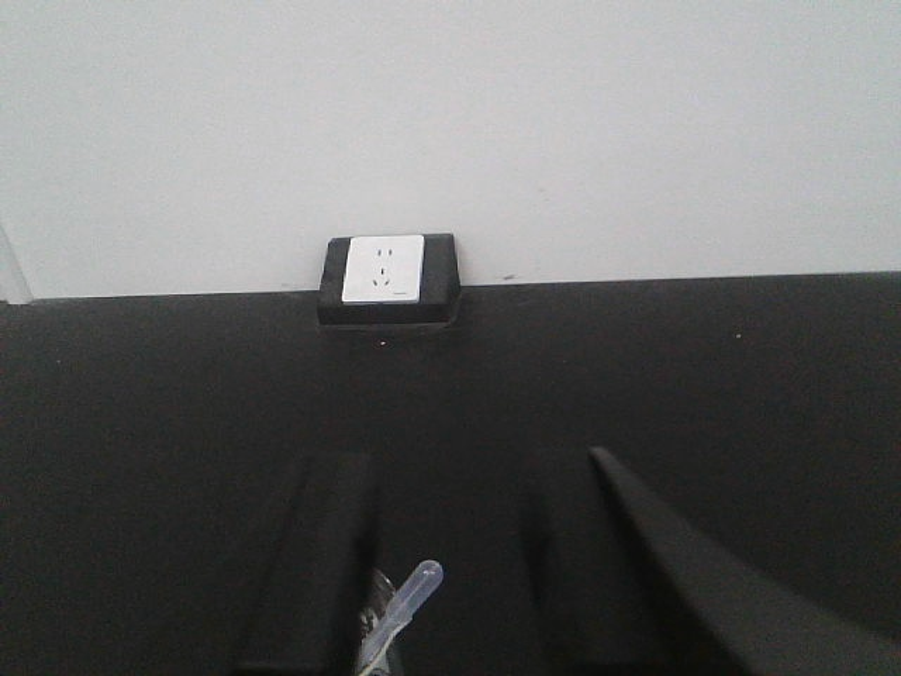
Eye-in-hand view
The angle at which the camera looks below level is 30°.
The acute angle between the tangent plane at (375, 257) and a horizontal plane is 30°.
